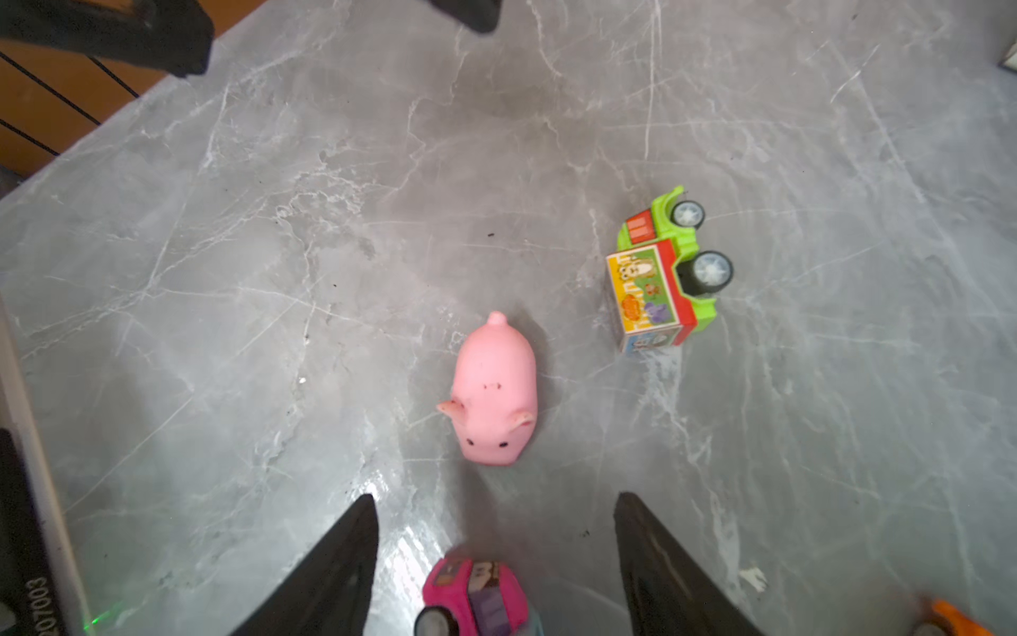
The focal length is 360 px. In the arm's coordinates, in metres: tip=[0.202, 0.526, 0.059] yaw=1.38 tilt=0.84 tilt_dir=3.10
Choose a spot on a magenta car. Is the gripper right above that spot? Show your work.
Magenta car: at (476, 597)
Going straight down, the gripper lands at: (509, 492)
Error right in the picture ≈ -0.007 m
Error up in the picture ≈ -0.023 m
Picture right, in the arm's axes = (cos(yaw), sin(yaw)) = (cos(1.38), sin(1.38)) = (0.190, 0.982)
Picture up, in the arm's axes = (-sin(yaw), cos(yaw)) = (-0.982, 0.190)
Move = error right × picture right + error up × picture up = -0.007 × (0.190, 0.982) + (-0.023) × (-0.982, 0.190) = (0.021, -0.011) m
Target = tip + move = (0.202, 0.526) + (0.021, -0.011) = (0.223, 0.515) m
Distance to move = √(0.021² + (-0.011)²) = 0.024 m
Lined up (within 0.02 m)? 0.024 ≥ 0.02, so no
